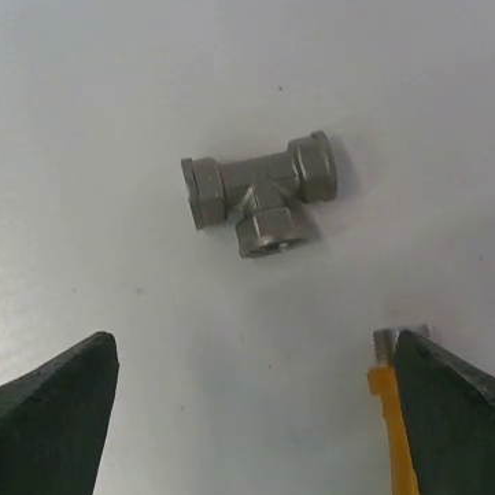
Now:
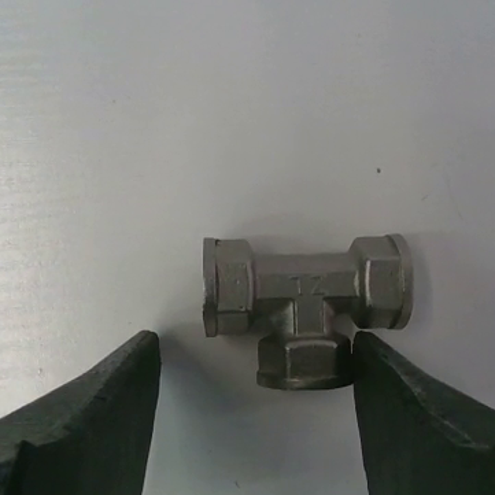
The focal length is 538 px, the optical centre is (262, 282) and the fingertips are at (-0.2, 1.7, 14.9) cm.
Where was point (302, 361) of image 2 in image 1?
[267, 224]
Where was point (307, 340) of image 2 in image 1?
[267, 210]
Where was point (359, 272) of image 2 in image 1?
[294, 157]
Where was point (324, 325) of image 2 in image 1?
[277, 198]
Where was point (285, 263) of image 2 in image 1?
[240, 164]
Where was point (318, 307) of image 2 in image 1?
[271, 187]
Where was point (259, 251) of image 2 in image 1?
[222, 162]
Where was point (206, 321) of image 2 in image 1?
[194, 216]
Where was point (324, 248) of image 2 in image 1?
[268, 151]
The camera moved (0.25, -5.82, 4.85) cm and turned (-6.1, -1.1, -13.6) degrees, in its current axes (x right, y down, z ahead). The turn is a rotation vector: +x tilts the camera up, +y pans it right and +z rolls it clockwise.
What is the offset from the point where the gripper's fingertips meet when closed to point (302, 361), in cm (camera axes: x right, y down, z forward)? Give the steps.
Match in image 1: (267, 224)
Lens distortion: small
Corrected for the turn = (267, 224) rotated by (6.1, 1.1, 13.6) degrees = (298, 170)
Shift in y = 170 - 361 = -191 px
Pixels from centre = 170 - 282 = -112 px
Depth = (focal length · move down - pixels from centre · move ahead) / shift = (538 · (-5.82) - (-112) · 4.85) / (-191) = (-3131.16 - (-543.2)) / (-191) = -2587.96 / (-191) = 13.5 cm
Right of the camera = (x - centre x) · depth / focal length = (302 - 262) · 13.5 / 538 = 1.0 cm
Down from the camera = (y - centre y) · depth / focal length = (361 - 282) · 13.5 / 538 = 2.0 cm
From the fingertips = (right, down, depth) - fingertips = (1.0, 2.0, 13.5) - (-0.2, 1.7, 14.9) = (1.2, 0.3, -1.4) cm
Between the fingers? yes
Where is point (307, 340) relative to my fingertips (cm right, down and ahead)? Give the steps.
Match in image 1: (267, 210)
Lens distortion: small
Corrected for the turn = (267, 210) rotated by (6.1, 1.1, 13.6) degrees = (301, 156)
Shift in y = 156 - 340 = -184 px
Pixels from centre = 156 - 282 = -126 px
Depth = (focal length · move down - pixels from centre · move ahead) / shift = (538 · (-5.82) - (-126) · 4.85) / (-184) = (-3131.16 - (-611.1)) / (-184) = -2520.06 / (-184) = 13.7 cm
Right of the camera = (x - centre x) · depth / focal length = (307 - 262) · 13.7 / 538 = 1.1 cm
Down from the camera = (y - centre y) · depth / focal length = (340 - 282) · 13.7 / 538 = 1.5 cm
From the fingertips = (right, down, depth) - fingertips = (1.1, 1.5, 13.7) - (-0.2, 1.7, 14.9) = (1.3, -0.2, -1.2) cm
Between the fingers? maybe
